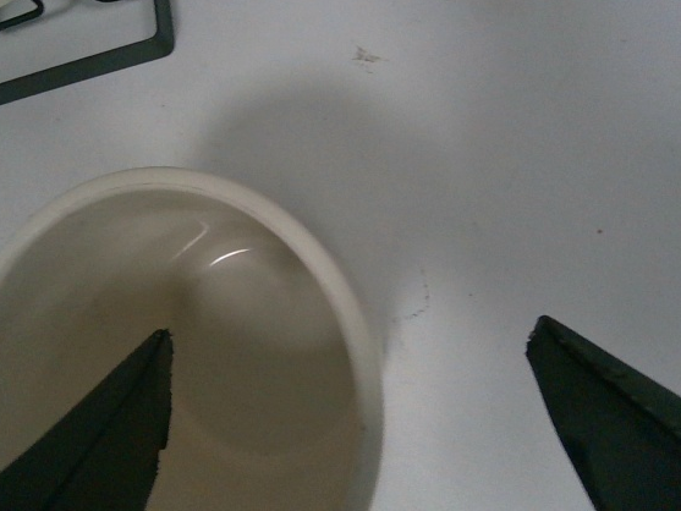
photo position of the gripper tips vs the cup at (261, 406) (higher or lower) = higher
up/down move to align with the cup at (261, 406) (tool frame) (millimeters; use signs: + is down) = 72
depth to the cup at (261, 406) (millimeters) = 171
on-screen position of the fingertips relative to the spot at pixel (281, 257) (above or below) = below
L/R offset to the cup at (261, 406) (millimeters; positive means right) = -18
